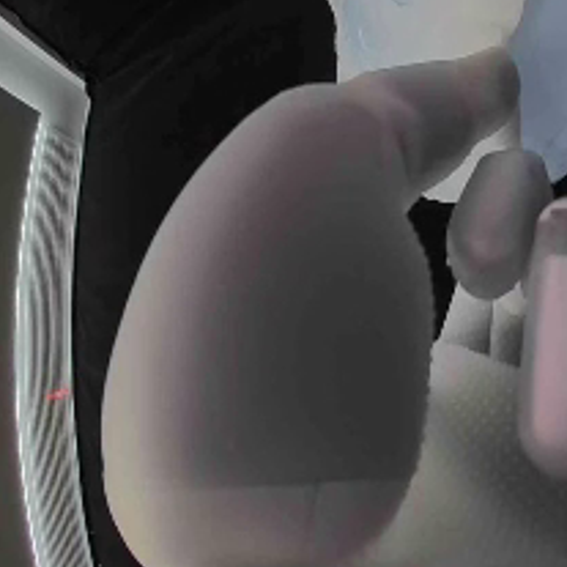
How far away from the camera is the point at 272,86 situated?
2.943 ft

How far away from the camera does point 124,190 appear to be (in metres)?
1.180

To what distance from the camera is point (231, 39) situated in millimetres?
982

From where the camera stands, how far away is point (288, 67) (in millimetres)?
875

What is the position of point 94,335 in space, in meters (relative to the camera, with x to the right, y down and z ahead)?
(-0.624, 0.155, 1.205)

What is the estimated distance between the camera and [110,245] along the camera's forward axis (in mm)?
1194

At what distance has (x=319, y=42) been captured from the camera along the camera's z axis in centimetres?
83.3

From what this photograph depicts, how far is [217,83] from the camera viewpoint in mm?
998

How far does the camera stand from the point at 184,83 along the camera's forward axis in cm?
107.0

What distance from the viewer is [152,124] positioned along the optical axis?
1.136m
